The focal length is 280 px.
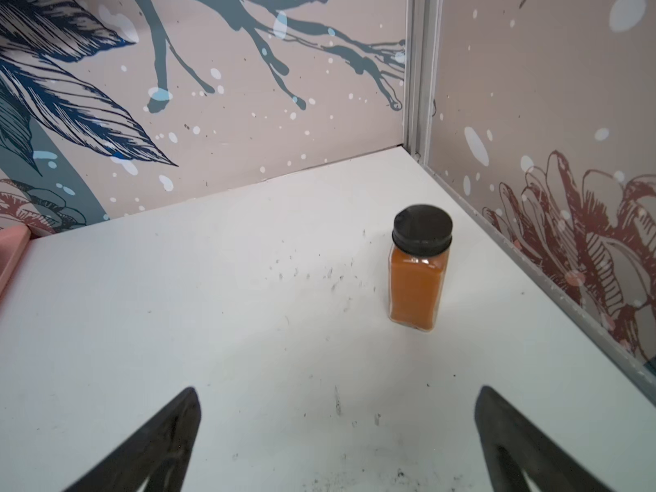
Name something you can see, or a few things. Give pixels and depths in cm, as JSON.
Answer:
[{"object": "spice jar", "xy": [418, 273], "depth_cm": 20.6}]

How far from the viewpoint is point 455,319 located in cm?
25.8

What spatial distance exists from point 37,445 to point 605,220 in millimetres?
533

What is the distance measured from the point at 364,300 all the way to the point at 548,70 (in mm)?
283

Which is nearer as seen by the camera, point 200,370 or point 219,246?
point 200,370

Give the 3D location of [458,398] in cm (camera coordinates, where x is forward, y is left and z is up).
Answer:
(21.3, -10.3, -11.1)

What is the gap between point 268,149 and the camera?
1.632 ft

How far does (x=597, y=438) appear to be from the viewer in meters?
0.183

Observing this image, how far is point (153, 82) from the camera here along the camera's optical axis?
0.408 metres

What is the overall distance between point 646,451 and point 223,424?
0.298 metres

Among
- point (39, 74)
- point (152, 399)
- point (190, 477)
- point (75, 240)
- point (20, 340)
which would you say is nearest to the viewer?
point (190, 477)

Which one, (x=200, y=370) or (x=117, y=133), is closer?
(x=200, y=370)

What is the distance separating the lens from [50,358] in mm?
297

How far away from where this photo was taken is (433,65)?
0.434 metres

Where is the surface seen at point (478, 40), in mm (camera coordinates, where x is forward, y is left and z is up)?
(340, -191, 242)

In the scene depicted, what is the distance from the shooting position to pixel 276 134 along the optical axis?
48.6 centimetres

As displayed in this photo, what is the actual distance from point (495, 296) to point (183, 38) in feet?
1.625

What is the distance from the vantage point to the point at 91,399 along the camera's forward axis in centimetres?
25.9
